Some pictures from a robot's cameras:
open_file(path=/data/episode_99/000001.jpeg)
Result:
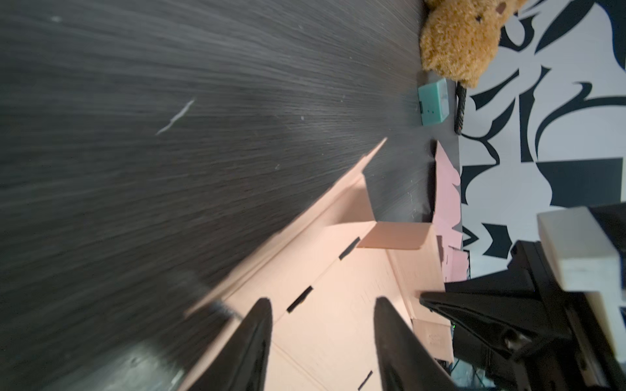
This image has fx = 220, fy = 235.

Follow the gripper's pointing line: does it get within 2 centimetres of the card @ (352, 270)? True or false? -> false
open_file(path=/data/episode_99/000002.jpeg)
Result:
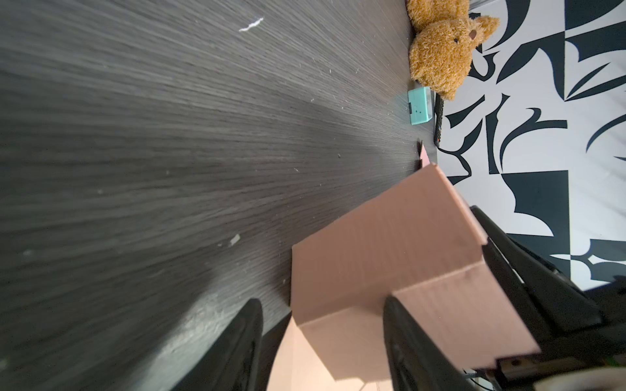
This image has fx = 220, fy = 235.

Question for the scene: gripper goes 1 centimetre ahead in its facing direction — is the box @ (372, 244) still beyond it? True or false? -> true
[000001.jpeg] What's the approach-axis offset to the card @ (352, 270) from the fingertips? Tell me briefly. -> Estimated 6.6 centimetres.
